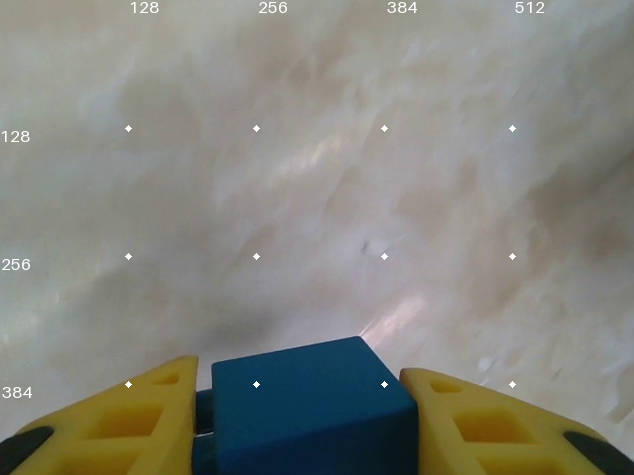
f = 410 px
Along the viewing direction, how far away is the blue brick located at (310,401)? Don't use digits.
Three inches.
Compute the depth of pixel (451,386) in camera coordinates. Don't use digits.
Three inches.
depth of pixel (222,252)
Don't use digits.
Five inches.
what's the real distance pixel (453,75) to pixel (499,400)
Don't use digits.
Five inches.
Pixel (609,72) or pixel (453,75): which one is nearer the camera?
Pixel (453,75).
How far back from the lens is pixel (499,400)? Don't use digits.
Three inches.
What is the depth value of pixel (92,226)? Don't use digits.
Five inches.
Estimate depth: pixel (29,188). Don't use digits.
Five inches.
